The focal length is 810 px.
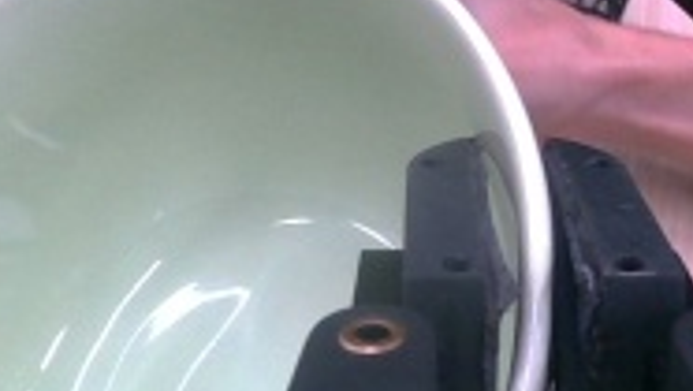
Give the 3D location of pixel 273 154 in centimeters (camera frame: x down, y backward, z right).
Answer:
(-0.9, -17.7, -1.5)

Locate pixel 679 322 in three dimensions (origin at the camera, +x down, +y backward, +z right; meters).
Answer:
(0.011, -0.070, 0.030)

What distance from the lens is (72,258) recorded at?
171 millimetres

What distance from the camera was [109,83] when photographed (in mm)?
168

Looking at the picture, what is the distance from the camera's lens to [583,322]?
0.075 meters

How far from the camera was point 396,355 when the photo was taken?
0.067m

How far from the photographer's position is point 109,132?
0.561ft

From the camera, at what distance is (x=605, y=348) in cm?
7.3

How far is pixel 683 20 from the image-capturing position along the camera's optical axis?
1.380ft

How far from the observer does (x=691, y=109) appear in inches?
10.99

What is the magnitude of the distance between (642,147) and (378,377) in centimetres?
24.9

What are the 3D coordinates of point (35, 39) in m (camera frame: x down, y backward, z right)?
(-0.030, -0.162, -0.059)

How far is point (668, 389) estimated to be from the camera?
0.222ft
